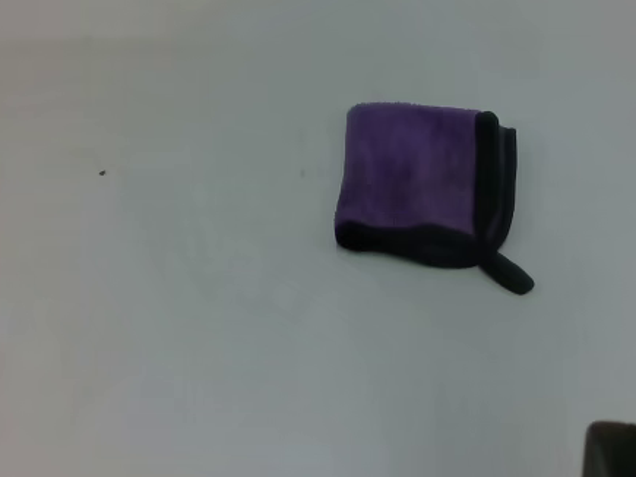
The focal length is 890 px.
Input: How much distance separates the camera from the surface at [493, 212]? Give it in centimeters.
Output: 55.5 centimeters
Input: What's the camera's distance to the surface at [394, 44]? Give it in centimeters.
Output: 65.8 centimeters
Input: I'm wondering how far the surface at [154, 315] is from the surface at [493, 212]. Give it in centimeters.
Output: 21.8 centimeters
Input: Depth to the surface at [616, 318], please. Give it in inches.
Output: 20.9 inches
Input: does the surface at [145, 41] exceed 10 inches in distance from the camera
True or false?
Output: True
